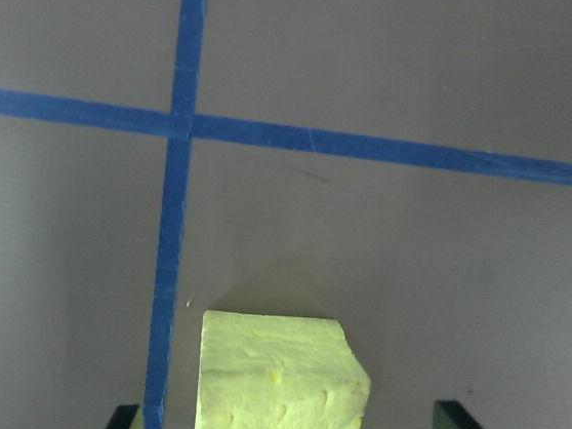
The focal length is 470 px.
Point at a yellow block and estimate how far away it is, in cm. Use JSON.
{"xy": [283, 385], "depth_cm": 16.1}
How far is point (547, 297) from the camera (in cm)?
22.5
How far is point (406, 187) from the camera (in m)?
0.211
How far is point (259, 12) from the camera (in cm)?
19.4
